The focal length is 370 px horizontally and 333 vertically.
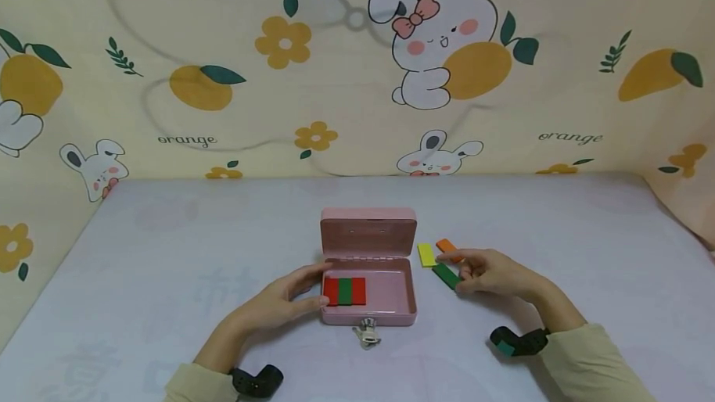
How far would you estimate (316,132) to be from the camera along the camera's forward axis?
60.1 centimetres

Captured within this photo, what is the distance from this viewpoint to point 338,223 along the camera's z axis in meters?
0.506

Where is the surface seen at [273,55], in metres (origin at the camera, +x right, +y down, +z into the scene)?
(-0.106, -0.205, 0.460)

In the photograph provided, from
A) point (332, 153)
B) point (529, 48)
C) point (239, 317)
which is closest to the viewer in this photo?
point (239, 317)

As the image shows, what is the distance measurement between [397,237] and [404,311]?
112 mm

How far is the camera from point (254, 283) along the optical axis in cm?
54.8

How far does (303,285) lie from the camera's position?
0.520 metres

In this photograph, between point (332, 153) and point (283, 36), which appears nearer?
point (283, 36)

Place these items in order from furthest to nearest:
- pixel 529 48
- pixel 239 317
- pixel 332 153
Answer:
pixel 332 153
pixel 529 48
pixel 239 317

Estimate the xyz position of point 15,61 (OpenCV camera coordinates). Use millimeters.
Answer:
(-437, -198, 438)

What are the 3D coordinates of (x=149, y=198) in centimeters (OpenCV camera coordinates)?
(-38.3, -0.5, 66.2)

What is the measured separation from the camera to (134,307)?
0.512m

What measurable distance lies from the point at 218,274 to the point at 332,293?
0.584ft

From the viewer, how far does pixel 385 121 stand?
22.98 inches

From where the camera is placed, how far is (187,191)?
0.683 m

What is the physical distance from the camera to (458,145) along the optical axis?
638mm

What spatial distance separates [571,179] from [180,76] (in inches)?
27.35

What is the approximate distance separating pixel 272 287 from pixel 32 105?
0.434 m

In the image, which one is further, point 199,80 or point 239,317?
point 199,80

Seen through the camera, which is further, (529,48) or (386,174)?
(386,174)

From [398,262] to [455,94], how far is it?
0.276m

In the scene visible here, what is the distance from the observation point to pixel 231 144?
617 millimetres

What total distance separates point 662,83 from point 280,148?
1.858ft
